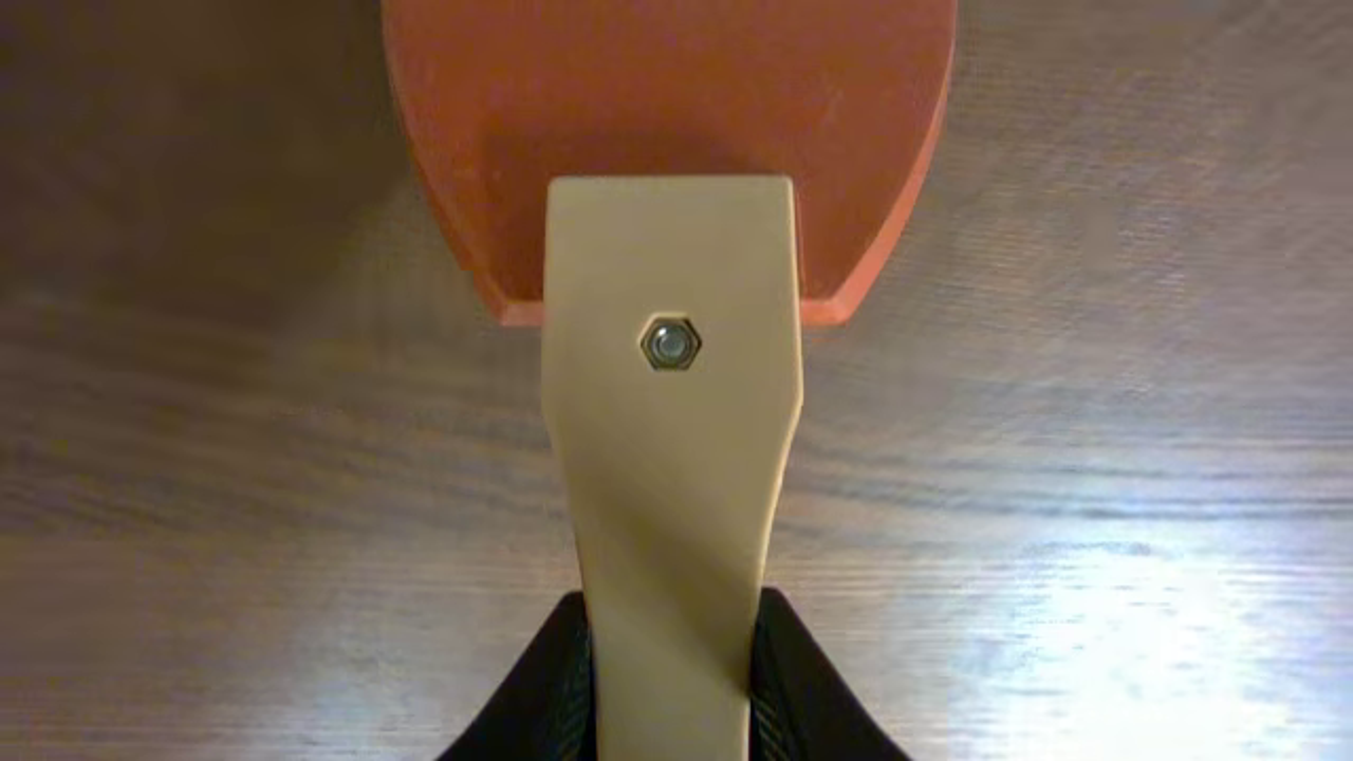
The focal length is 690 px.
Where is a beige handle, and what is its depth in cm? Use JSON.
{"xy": [669, 246], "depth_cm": 8.5}
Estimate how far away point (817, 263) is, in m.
0.09
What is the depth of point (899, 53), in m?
0.09
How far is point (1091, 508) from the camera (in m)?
0.18
